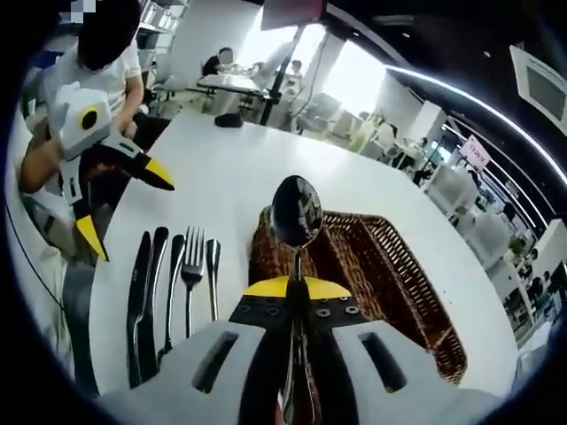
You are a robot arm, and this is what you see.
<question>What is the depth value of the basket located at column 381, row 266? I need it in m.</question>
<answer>0.24 metres</answer>
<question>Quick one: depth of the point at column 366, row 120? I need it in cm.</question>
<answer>307 centimetres</answer>
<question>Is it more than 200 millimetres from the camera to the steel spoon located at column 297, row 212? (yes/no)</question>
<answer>No</answer>
